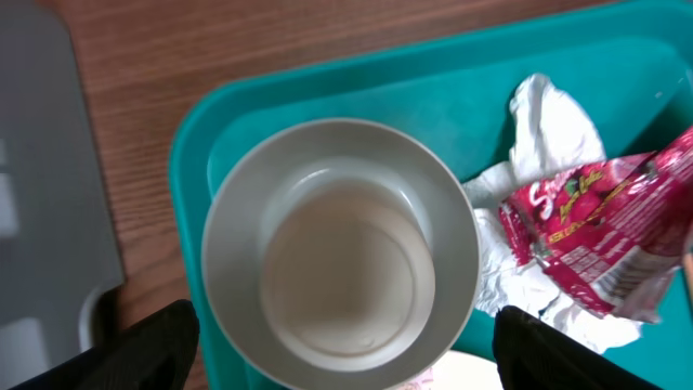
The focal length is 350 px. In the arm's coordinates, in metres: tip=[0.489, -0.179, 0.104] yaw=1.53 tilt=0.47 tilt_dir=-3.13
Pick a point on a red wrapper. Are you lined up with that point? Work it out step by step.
Red wrapper: at (596, 221)
Where the gripper would land: (350, 259)
Offset right in the image ≈ 0.111 m
Offset up in the image ≈ 0.025 m
Image right, in the arm's axes = (cos(yaw), sin(yaw)) = (cos(1.53), sin(1.53)) = (0.041, 0.999)
Image up, in the arm's axes = (-sin(yaw), cos(yaw)) = (-0.999, 0.041)
Move = offset right * image right + offset up * image up = 0.111 * (0.041, 0.999) + 0.025 * (-0.999, 0.041) = (-0.020, 0.112) m
Target = tip + move = (0.489, -0.179) + (-0.020, 0.112) = (0.469, -0.067) m
Length of the move = sqrt((-0.020)^2 + 0.112^2) = 0.114 m
Lined up (within 0.02 m)? 0.114 >= 0.02, so no
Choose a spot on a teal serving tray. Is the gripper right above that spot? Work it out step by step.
Teal serving tray: at (431, 88)
Where the gripper would land: (350, 259)
Offset right in the image ≈ 0.044 m
Offset up in the image ≈ 0.096 m
Image right, in the arm's axes = (cos(yaw), sin(yaw)) = (cos(1.53), sin(1.53)) = (0.041, 0.999)
Image up, in the arm's axes = (-sin(yaw), cos(yaw)) = (-0.999, 0.041)
Move = offset right * image right + offset up * image up = 0.044 * (0.041, 0.999) + 0.096 * (-0.999, 0.041) = (-0.094, 0.048) m
Target = tip + move = (0.489, -0.179) + (-0.094, 0.048) = (0.395, -0.131) m
Length of the move = sqrt((-0.094)^2 + 0.048^2) = 0.106 m
Lined up (within 0.02 m)? 0.106 >= 0.02, so no
